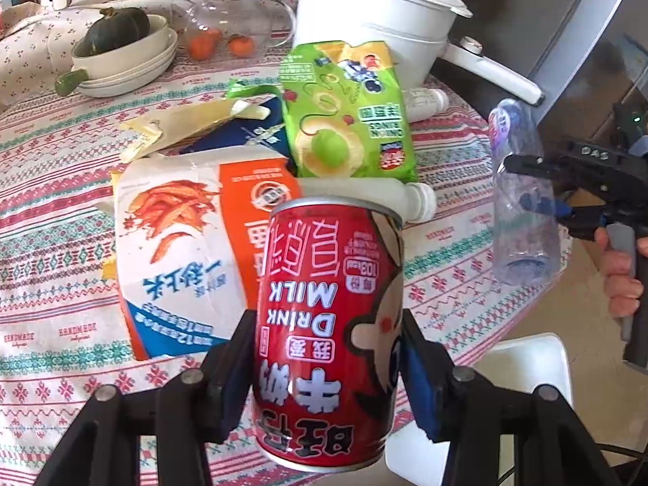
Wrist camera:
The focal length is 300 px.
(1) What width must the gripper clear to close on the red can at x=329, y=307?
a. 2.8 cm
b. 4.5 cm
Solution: b
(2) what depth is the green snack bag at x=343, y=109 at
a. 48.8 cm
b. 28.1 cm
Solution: b
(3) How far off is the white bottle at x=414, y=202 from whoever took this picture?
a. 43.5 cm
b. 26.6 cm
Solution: b
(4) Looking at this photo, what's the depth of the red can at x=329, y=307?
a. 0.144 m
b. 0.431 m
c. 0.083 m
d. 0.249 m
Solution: c
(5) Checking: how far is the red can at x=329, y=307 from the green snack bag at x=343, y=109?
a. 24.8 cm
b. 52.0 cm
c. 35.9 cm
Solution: a
